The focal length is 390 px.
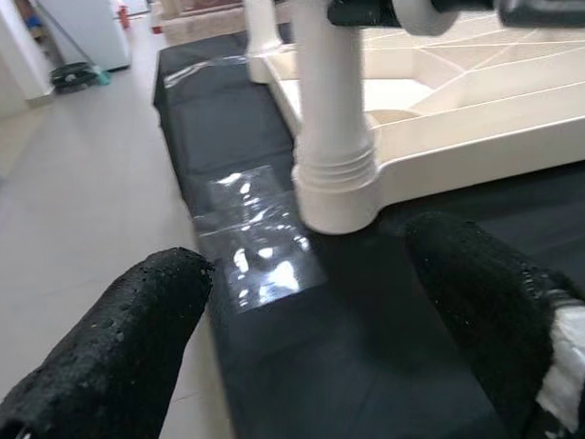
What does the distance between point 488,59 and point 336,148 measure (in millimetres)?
261

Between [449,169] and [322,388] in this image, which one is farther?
[449,169]

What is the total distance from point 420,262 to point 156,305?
6.1 cm

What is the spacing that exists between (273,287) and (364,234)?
6.8 centimetres

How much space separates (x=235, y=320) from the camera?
0.21 m

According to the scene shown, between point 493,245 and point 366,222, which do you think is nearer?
point 493,245

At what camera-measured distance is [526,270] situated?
0.07 meters

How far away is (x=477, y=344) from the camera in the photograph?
75 millimetres

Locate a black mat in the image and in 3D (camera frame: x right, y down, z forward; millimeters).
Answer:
(243, 126), at (-50, -98, 406)

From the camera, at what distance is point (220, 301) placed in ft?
0.72

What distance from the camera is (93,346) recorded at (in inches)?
2.39

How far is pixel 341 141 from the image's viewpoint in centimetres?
21.4

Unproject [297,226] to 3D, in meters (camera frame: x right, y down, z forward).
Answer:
(0.003, 0.005, 0.263)

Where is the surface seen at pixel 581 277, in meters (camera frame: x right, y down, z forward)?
(0.148, 0.030, 0.195)

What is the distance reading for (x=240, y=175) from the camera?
0.33 m

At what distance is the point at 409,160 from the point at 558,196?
10.3cm

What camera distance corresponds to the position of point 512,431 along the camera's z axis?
0.07 meters

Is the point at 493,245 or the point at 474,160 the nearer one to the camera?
the point at 493,245
